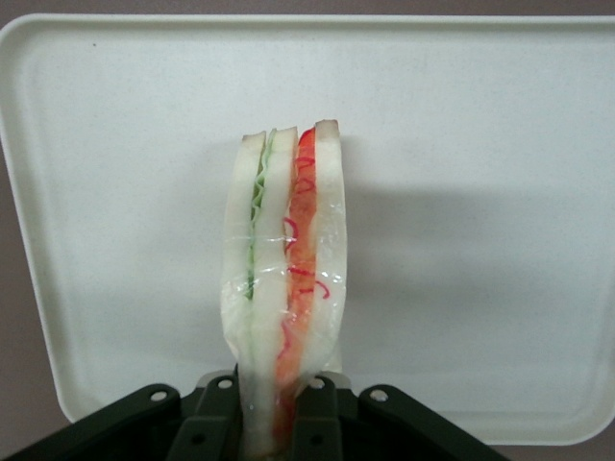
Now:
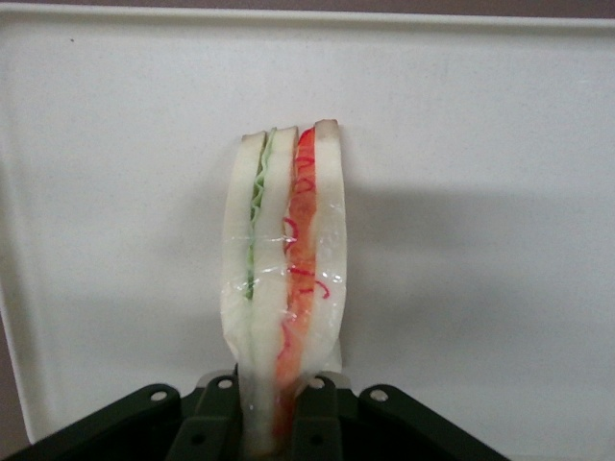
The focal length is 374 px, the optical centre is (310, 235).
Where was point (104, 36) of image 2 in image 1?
[123, 41]
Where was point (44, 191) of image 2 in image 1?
[70, 180]
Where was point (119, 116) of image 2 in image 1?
[136, 111]
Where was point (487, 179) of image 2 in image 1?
[466, 160]
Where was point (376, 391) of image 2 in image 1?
on the gripper
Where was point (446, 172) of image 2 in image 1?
[428, 155]
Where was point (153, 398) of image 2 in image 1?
on the gripper
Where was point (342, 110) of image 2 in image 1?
[334, 102]
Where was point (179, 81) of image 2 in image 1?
[189, 78]
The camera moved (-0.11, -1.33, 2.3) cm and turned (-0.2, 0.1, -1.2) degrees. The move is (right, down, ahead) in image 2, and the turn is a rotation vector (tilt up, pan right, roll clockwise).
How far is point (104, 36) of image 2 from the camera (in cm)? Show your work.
In image 1: (123, 41)
Lens distortion: small
Without the rotation = (123, 41) rotated by (0.2, -0.1, 1.2) degrees = (126, 35)
Disparity in x = 126 - 104 = 22 px
Pixels from centre = 126 - 310 = -184 px
Depth = (focal length * move right - pixels from centre * move ahead) / disparity = (374 * (-0.11) - (-184) * 2.3) / 22 = (-41.14 - (-423.2)) / 22 = 382.06 / 22 = 17.4 cm
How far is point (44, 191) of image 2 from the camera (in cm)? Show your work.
In image 1: (70, 180)
Lens distortion: small
Without the rotation = (70, 180) rotated by (0.2, -0.1, 1.2) degrees = (70, 174)
Disparity in x = 70 - 44 = 26 px
Pixels from centre = 70 - 310 = -240 px
Depth = (focal length * move right - pixels from centre * move ahead) / disparity = (374 * (-0.11) - (-240) * 2.3) / 26 = (-41.14 - (-552)) / 26 = 510.86 / 26 = 19.6 cm
